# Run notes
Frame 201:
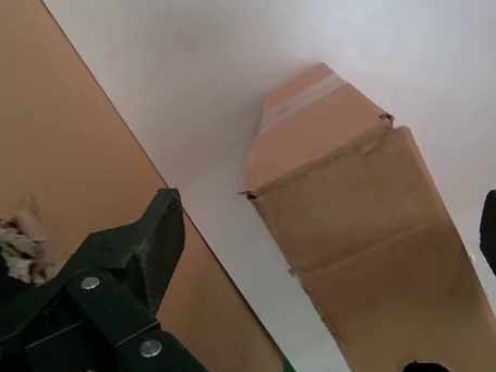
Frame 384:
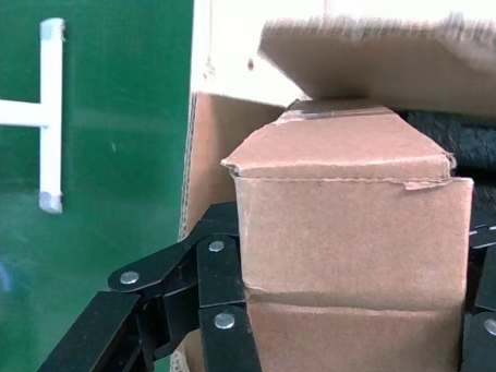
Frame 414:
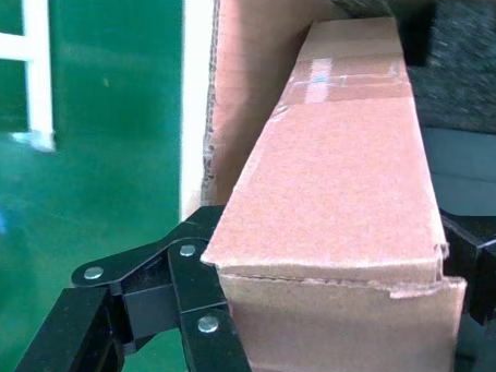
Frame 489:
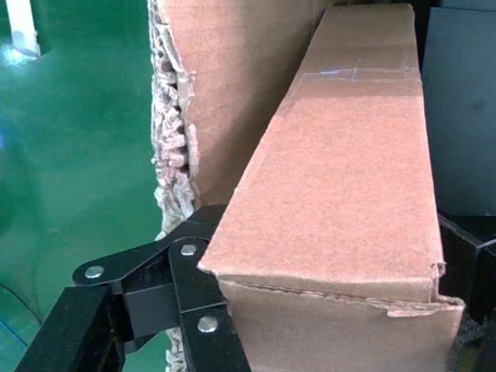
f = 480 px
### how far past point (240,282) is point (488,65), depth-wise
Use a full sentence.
Compared with point (240,282), point (488,65) is farther from the lens by 20.3 centimeters.

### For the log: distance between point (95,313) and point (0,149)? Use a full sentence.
The estimated distance from point (0,149) to point (95,313) is 172.6 centimeters.

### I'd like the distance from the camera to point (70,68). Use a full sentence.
The estimated depth of point (70,68) from the camera is 137.8 centimeters.

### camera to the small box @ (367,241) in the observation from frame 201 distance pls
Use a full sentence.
The small box @ (367,241) in the observation from frame 201 has a depth from the camera of 14.2 centimeters.

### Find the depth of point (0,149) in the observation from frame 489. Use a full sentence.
The range from the camera to point (0,149) in the observation from frame 489 is 164.5 centimeters.

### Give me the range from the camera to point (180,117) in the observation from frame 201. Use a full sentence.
Measured from the camera, point (180,117) in the observation from frame 201 is 39.0 centimeters away.

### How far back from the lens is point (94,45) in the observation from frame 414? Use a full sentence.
Relative to the camera, point (94,45) in the observation from frame 414 sits at a depth of 135.8 centimeters.

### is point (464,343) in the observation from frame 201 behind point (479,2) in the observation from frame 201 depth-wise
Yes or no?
No

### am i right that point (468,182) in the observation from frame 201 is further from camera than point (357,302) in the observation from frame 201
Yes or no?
Yes

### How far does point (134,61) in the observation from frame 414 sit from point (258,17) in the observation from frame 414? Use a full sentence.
Measured in 3D, the distance from point (258,17) in the observation from frame 414 to point (134,61) in the observation from frame 414 is 114.3 centimeters.

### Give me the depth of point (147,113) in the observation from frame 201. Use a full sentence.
In camera coordinates, point (147,113) in the observation from frame 201 has a depth of 39.0 centimeters.

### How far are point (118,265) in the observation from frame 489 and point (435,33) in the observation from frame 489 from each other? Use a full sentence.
The distance separating point (118,265) in the observation from frame 489 and point (435,33) in the observation from frame 489 is roughly 28.9 centimeters.

